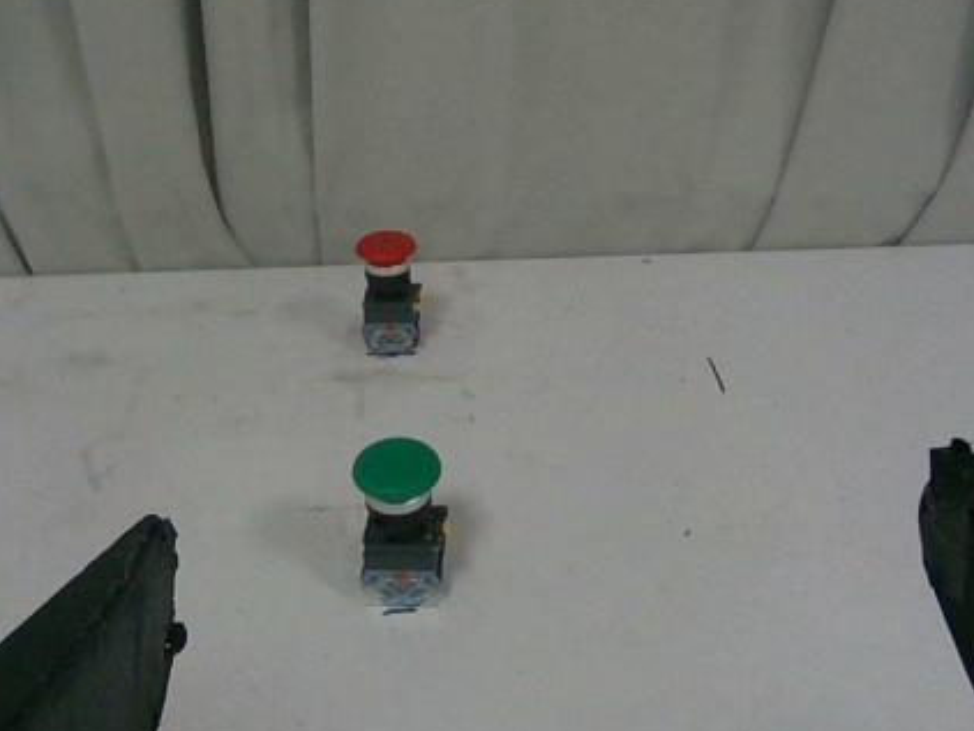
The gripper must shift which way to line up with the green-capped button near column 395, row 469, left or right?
left

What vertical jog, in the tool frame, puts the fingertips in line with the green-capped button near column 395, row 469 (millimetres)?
down: 184

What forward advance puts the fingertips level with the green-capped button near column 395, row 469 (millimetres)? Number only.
231

